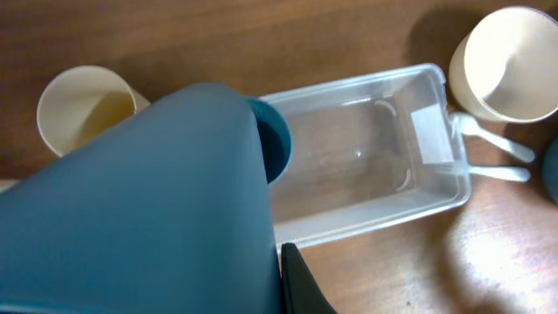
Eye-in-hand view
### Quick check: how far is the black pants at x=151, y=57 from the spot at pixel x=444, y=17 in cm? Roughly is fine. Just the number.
No black pants visible.

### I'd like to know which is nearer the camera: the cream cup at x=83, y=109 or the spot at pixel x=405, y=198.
cream cup at x=83, y=109

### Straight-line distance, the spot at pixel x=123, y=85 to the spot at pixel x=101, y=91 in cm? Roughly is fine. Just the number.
5

